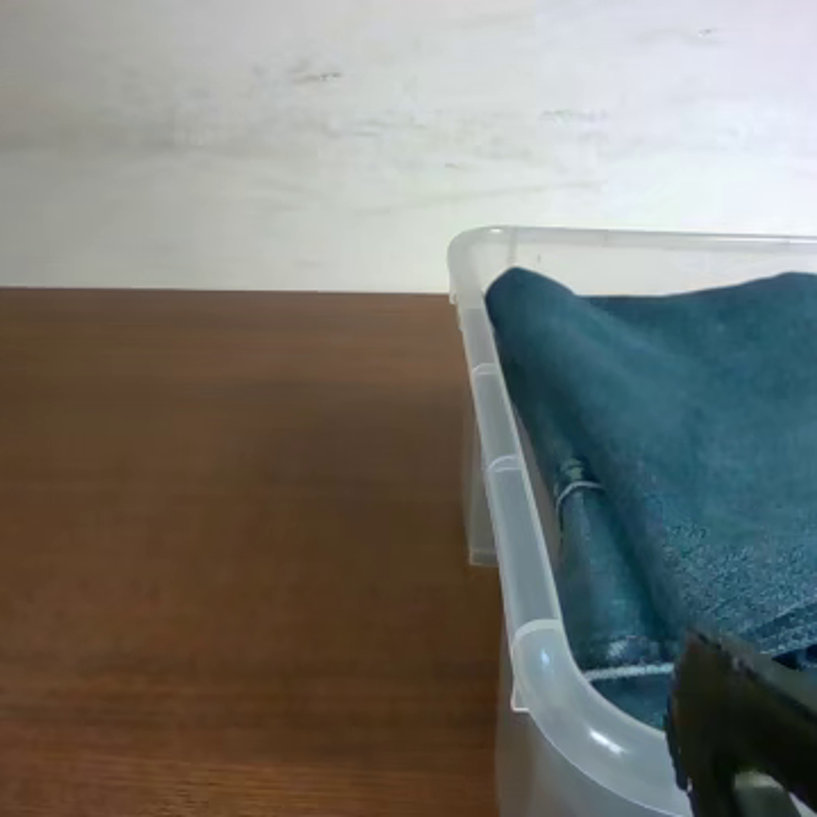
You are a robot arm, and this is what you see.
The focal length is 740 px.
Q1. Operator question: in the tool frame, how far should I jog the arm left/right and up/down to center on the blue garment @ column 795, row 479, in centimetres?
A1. Shift 14.3 cm right and 4.3 cm down.

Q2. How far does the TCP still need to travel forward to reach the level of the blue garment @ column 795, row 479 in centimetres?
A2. 11.8 cm ahead.

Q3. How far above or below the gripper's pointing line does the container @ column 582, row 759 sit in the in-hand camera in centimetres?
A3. Jog 4.0 cm down.

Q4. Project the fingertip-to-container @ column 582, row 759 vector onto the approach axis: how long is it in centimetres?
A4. Looks like 1.9 cm.

